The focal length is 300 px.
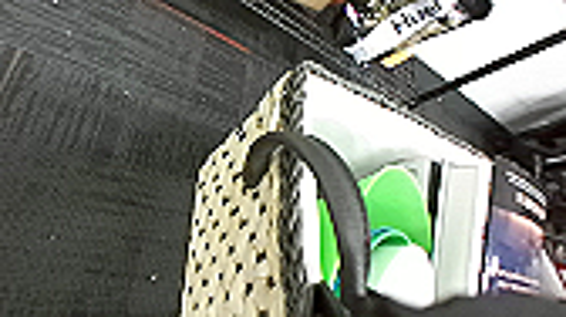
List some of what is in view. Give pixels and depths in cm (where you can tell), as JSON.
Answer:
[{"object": "dark handle", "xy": [338, 204]}, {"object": "carpet", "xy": [92, 170], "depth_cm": 53.2}, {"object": "basket", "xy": [244, 227]}]

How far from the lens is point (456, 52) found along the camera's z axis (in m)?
1.25

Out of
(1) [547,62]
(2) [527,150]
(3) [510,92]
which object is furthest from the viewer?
(2) [527,150]

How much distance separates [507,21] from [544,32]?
0.15 meters

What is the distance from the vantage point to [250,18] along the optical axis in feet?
2.86

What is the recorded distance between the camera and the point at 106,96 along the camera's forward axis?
577 millimetres

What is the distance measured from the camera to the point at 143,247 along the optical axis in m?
0.55

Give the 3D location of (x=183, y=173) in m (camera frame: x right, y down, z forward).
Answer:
(-0.199, 0.014, 0.633)

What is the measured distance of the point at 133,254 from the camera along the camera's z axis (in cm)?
53.6

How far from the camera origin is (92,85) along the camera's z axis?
0.57 m

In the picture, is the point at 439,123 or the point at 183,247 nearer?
the point at 183,247

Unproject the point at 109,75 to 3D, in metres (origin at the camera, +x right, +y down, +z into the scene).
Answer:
(-0.332, -0.178, 0.590)

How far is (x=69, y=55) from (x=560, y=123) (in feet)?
6.00

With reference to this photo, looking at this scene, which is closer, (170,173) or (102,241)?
(102,241)

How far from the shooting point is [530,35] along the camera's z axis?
113.0 centimetres

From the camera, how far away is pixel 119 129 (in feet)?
1.89

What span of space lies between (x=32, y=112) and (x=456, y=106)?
1.73m

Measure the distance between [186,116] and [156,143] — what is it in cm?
9.7
